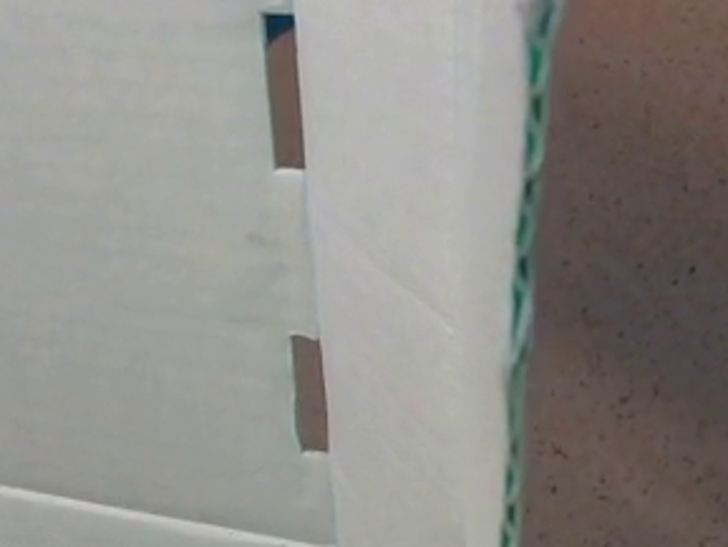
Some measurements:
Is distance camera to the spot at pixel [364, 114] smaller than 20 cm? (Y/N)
Y
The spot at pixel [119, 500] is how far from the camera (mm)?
Around 167 mm.
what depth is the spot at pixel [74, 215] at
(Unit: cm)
It's 14.4 cm away.
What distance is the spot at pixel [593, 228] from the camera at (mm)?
Around 521 mm.
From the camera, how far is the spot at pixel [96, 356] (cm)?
15.4 cm from the camera.
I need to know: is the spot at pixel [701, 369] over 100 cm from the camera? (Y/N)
N
